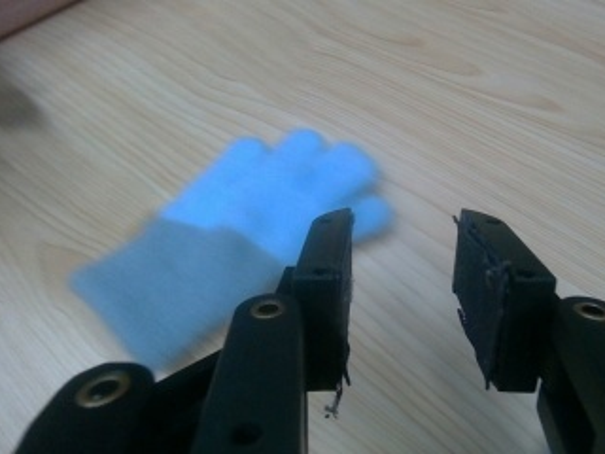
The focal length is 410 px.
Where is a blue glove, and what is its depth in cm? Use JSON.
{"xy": [210, 252], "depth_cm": 16.5}
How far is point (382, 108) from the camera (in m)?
0.228
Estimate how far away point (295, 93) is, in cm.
23.5
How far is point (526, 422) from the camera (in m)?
0.148
